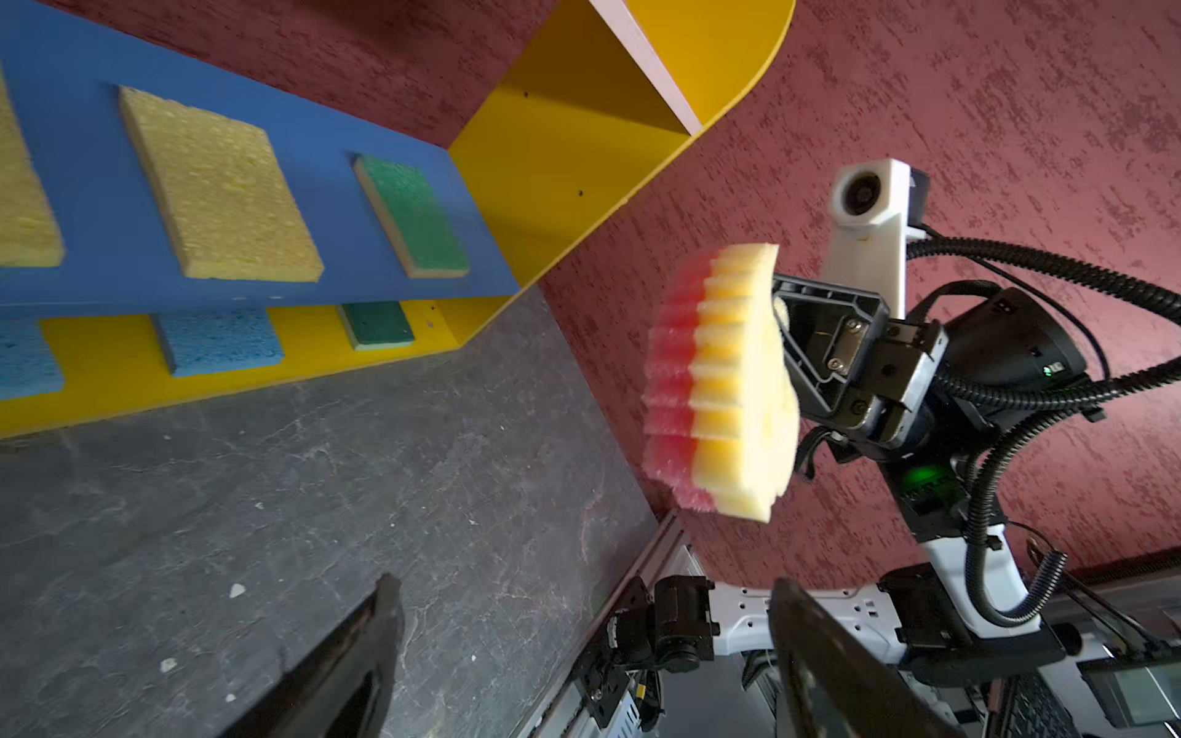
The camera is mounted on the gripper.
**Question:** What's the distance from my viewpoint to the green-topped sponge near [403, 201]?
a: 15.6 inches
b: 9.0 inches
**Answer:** a

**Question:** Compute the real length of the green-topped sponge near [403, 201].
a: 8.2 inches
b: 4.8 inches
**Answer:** b

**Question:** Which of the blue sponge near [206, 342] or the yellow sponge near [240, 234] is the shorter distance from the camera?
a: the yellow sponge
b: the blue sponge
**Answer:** a

